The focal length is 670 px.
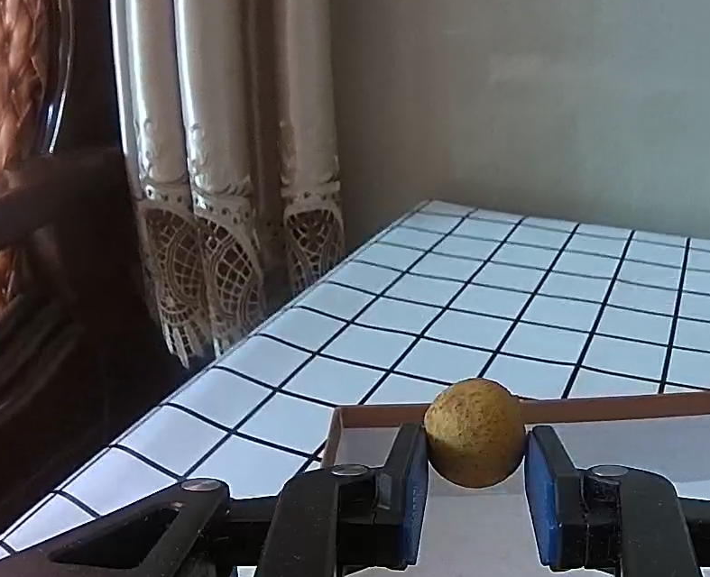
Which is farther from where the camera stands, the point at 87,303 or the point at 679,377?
the point at 87,303

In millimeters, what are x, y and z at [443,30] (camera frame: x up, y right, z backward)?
(235, 75, -581)

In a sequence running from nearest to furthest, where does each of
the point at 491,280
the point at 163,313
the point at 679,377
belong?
1. the point at 679,377
2. the point at 491,280
3. the point at 163,313

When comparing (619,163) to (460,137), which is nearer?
(619,163)

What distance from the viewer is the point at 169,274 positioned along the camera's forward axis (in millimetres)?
638

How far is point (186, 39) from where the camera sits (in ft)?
1.75

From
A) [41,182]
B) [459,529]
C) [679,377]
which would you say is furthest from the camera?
[41,182]

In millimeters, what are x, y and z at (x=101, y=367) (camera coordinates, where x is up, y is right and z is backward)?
(-85, -282, -707)

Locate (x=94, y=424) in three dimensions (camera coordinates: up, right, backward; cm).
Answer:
(-14.7, -29.3, -70.2)

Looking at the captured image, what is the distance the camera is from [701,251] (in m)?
0.48

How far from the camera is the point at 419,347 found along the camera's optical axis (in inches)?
15.36

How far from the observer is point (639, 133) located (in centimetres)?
52.7

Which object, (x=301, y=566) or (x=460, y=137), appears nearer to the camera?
(x=301, y=566)

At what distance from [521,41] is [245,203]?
28.2 centimetres

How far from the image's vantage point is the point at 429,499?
0.27 meters

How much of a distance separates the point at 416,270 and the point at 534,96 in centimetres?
20.4

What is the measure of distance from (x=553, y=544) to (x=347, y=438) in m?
0.16

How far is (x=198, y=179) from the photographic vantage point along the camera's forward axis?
577 millimetres

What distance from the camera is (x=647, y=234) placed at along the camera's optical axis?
517mm

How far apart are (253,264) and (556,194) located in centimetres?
28.3

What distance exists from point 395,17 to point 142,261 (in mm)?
352

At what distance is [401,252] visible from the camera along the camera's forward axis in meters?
0.52

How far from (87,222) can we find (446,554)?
539 mm
